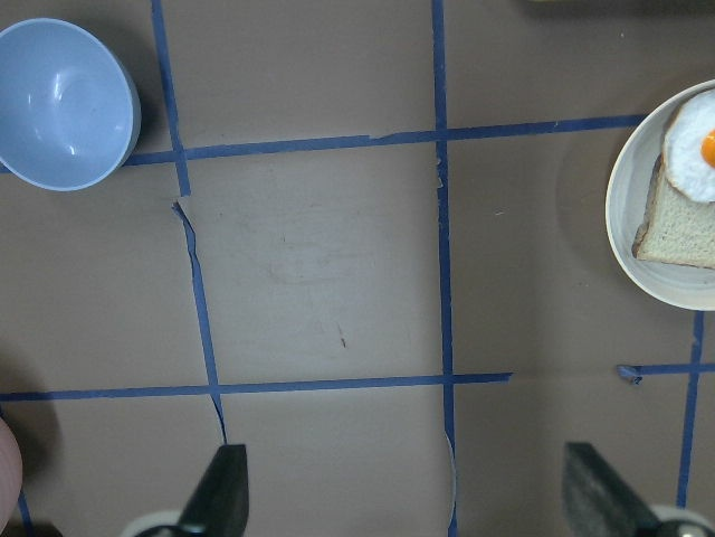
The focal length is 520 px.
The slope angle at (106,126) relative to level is 5°.
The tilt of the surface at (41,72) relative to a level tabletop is 39°.
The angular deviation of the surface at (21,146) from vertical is 35°.
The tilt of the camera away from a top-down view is 14°.
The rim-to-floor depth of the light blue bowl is 0.041 m.
